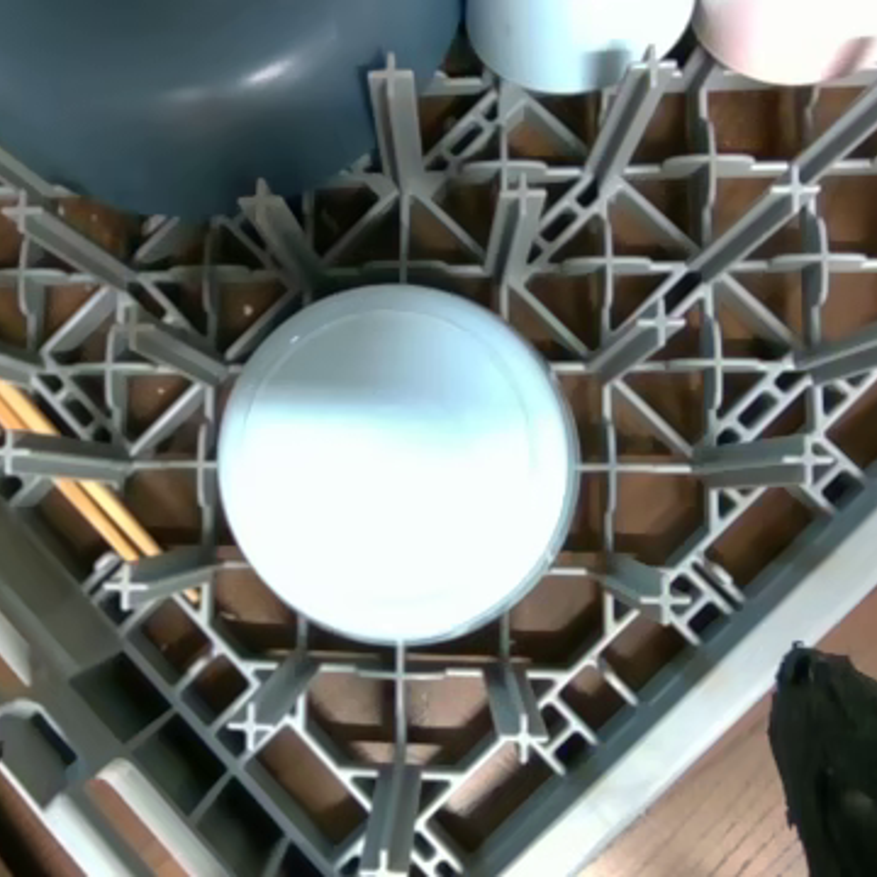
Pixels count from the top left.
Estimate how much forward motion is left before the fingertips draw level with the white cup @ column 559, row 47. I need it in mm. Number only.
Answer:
205
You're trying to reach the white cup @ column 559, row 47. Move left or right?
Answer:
right
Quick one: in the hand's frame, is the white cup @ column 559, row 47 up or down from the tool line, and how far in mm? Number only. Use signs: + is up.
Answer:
79
